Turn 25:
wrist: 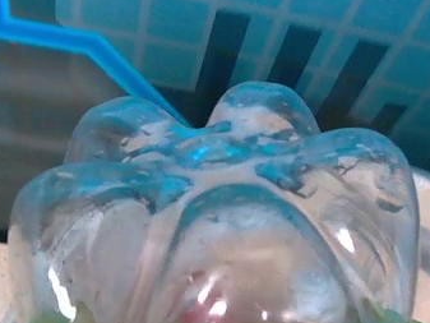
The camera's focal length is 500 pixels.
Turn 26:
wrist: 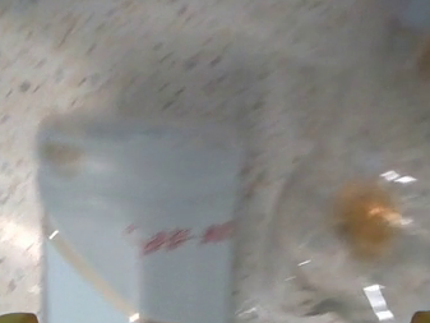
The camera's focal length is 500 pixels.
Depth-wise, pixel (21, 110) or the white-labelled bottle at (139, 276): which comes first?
The white-labelled bottle at (139, 276) is nearer the lens.
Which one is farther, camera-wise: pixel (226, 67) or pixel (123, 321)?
Looks like pixel (226, 67).
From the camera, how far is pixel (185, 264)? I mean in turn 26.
About 15.0 centimetres from the camera.
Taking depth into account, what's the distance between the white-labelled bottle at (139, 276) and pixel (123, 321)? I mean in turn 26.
That's roughly 1.5 centimetres.
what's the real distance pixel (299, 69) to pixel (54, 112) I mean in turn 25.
Close to 16.9 centimetres.
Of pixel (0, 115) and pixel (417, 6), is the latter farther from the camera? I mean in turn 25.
No
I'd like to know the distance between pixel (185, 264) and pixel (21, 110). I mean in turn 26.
approx 10.8 centimetres
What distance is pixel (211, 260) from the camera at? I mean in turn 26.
It's roughly 15.7 centimetres from the lens.
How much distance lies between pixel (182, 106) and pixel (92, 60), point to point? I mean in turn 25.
Straight line: 6.7 centimetres.
